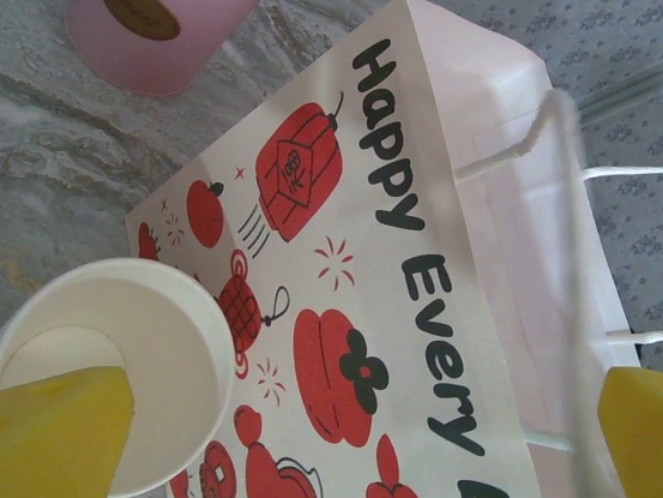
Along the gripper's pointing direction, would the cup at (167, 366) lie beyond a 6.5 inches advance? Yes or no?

No.

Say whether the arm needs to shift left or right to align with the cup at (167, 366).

Left.

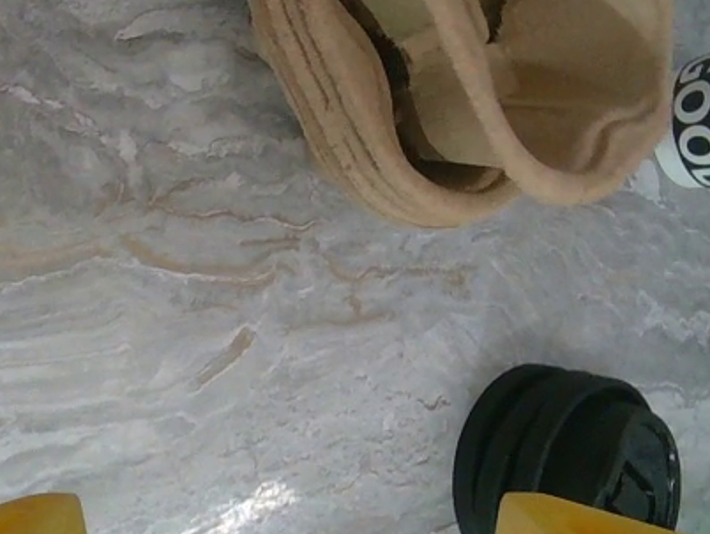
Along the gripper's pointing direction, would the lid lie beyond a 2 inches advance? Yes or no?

Yes.

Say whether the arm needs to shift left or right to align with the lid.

Right.

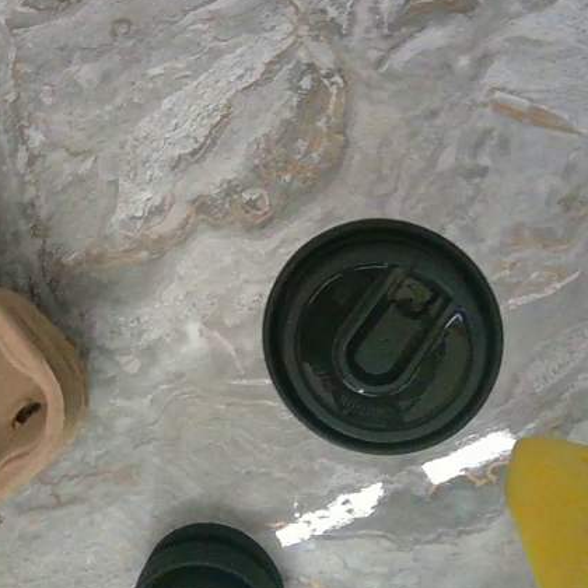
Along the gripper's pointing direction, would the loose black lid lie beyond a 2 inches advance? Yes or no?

Yes.

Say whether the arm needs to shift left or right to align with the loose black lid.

Left.

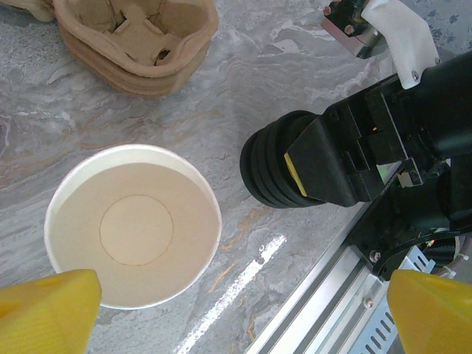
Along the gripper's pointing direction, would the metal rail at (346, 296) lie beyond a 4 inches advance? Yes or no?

Yes.

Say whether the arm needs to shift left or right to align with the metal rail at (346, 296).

Right.

